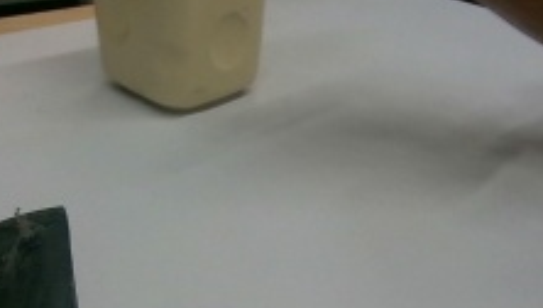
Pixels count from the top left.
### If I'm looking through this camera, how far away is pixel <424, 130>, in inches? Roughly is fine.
approx. 13 in

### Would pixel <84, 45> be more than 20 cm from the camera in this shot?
yep

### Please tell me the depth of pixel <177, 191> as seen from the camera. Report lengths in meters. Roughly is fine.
approx. 0.25 m

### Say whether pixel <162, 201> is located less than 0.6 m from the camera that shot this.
yep

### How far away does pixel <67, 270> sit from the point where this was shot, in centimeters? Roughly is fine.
approx. 9 cm

